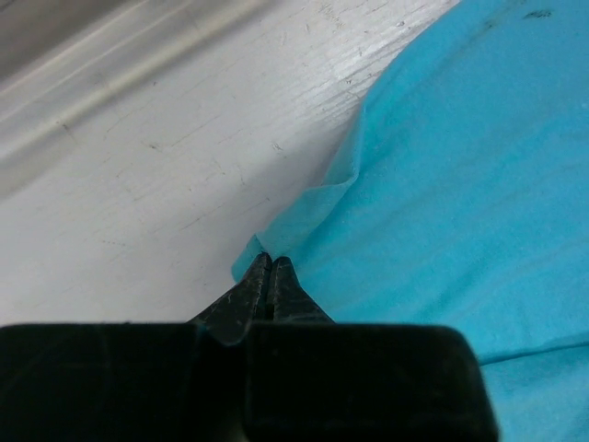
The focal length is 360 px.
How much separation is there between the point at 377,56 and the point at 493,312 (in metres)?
0.140

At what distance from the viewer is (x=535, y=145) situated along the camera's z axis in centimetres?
16.4

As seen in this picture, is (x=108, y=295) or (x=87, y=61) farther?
(x=108, y=295)

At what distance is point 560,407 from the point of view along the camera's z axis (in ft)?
0.621

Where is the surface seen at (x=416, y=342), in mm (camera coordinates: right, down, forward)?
(12, 11, 33)

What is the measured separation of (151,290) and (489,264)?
18.1cm

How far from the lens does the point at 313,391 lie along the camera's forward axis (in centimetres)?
3.1

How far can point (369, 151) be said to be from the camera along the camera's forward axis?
0.173 metres

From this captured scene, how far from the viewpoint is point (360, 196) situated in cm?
17.6

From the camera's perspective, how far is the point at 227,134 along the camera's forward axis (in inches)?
7.14

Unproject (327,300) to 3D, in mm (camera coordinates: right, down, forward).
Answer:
(21, 40, 189)

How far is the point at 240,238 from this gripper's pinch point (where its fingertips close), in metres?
0.049

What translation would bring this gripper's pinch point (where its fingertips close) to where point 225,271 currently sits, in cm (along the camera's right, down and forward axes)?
(-2.8, 0.9, 4.8)

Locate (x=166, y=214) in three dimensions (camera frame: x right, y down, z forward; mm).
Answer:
(-65, -6, 194)

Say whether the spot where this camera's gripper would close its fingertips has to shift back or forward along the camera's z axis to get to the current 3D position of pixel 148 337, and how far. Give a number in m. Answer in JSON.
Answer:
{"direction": "back", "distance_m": 0.116}

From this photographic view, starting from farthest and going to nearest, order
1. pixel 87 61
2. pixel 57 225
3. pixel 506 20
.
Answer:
1. pixel 57 225
2. pixel 87 61
3. pixel 506 20

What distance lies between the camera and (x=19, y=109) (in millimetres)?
191

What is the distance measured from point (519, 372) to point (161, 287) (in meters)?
0.199

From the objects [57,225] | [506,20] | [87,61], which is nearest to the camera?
[506,20]

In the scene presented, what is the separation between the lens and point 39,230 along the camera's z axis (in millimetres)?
206

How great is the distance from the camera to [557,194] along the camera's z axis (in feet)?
0.549

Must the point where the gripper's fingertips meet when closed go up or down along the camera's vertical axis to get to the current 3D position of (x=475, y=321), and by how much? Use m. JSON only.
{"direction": "down", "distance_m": 0.034}

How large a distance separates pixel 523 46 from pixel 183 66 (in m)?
0.155

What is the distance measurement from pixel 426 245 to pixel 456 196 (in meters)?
0.027

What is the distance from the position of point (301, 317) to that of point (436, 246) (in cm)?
11.8
